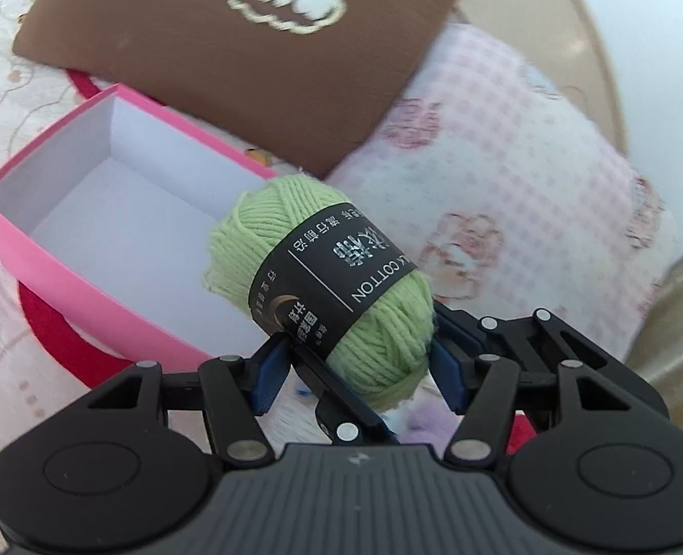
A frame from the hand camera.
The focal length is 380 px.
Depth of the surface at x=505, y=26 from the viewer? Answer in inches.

17.2 in, roughly.

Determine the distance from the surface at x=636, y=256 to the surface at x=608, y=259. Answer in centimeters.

I'd say 7.1 cm.

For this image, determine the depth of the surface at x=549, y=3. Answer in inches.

About 15.4 in from the camera.

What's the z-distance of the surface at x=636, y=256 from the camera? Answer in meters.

0.510 m or so.

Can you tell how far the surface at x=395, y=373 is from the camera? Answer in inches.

Maybe 5.2 in.

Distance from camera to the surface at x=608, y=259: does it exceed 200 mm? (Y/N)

Y

